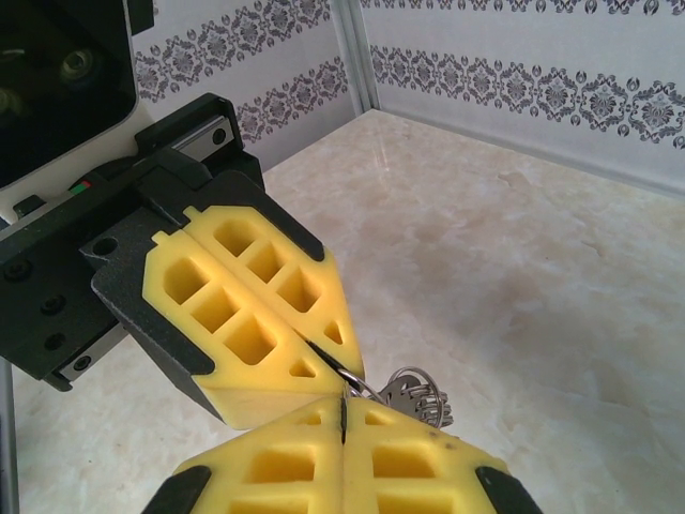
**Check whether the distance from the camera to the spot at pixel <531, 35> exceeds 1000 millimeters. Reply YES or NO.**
NO

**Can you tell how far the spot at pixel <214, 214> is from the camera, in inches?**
Its depth is about 4.8 inches.

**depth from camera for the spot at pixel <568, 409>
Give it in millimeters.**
Somewhere near 329 millimeters.

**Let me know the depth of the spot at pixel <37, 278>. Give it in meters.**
Roughly 0.111 meters.

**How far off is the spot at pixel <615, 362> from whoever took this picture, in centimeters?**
Roughly 34.6 centimeters.

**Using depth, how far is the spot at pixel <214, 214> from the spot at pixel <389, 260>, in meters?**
About 0.392 meters apart.

